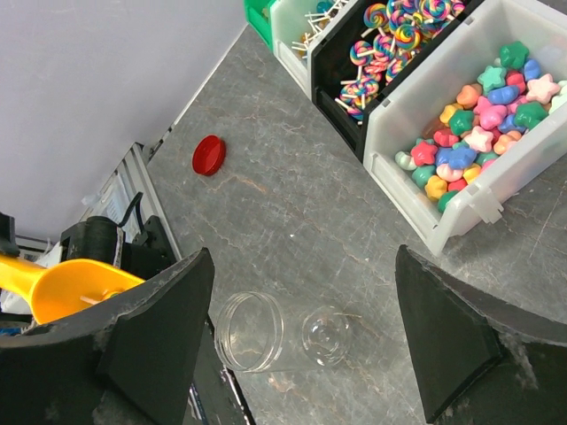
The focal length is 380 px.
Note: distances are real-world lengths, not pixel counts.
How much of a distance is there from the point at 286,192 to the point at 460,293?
1.284 feet

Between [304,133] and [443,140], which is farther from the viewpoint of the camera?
[304,133]

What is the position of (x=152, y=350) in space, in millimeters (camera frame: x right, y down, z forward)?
(-31, 33, 93)

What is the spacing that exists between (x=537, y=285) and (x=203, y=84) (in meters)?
0.618

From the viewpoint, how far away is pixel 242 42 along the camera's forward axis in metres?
0.646

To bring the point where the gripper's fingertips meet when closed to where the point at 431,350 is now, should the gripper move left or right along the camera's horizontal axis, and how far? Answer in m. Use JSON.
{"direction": "right", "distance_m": 0.033}

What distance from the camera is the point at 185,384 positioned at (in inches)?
4.58

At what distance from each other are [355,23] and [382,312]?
0.294 meters

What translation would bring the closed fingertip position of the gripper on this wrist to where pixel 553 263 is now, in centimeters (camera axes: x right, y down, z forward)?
(19.9, 2.2, 12.9)

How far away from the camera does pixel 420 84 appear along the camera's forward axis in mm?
317

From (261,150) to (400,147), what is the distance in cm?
22.3

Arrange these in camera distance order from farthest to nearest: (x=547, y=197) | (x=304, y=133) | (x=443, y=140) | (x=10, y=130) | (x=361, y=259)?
(x=10, y=130)
(x=304, y=133)
(x=361, y=259)
(x=443, y=140)
(x=547, y=197)

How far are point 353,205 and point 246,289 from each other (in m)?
0.173

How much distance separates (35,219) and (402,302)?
86.4cm

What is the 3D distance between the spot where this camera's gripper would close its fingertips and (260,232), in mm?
344

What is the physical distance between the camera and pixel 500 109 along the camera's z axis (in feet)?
1.010

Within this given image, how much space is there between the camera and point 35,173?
74.6cm

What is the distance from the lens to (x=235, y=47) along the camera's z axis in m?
0.656

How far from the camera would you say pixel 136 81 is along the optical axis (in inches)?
28.09

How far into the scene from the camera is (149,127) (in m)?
0.783

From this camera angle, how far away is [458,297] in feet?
0.300

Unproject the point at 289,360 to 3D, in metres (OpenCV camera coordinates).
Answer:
(0.005, 0.123, 0.317)

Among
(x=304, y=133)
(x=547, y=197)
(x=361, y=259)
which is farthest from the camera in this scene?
(x=304, y=133)

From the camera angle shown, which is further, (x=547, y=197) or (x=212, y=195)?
(x=212, y=195)

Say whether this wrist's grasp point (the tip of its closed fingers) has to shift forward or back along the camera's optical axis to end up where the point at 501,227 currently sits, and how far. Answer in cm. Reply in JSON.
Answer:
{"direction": "forward", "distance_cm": 15.9}

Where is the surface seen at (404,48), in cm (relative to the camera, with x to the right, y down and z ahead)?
(12.0, -16.3, 37.1)
